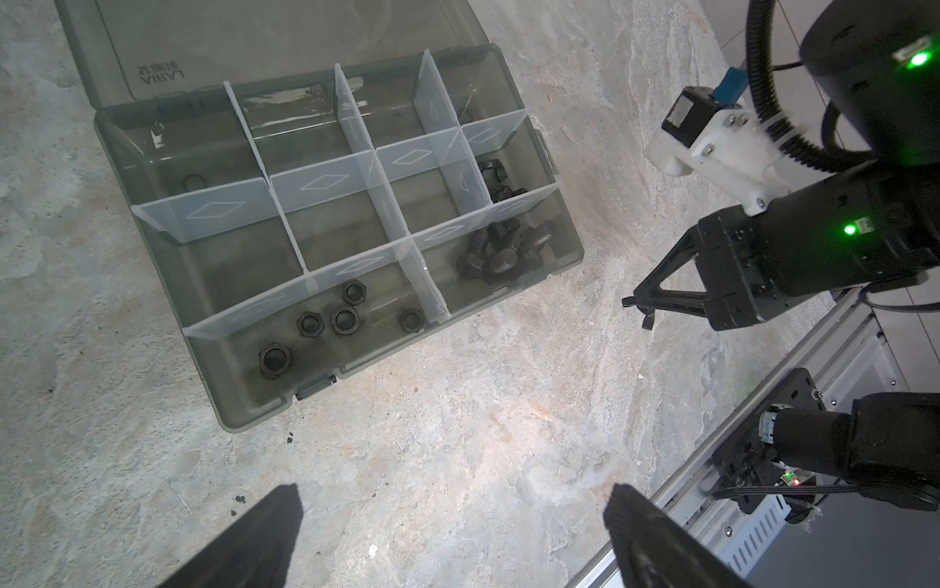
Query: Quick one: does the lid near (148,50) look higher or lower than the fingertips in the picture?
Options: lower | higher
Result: higher
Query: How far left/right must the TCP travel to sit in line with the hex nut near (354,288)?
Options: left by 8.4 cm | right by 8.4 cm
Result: left by 8.4 cm
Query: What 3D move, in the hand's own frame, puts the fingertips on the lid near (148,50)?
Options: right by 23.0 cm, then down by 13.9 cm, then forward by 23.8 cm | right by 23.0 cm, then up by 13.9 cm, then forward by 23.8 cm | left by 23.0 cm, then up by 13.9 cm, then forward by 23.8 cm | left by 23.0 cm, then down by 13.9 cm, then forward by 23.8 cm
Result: left by 23.0 cm, then up by 13.9 cm, then forward by 23.8 cm
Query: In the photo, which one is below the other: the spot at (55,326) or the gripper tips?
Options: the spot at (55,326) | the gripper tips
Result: the gripper tips
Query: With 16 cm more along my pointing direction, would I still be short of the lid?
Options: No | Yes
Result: Yes
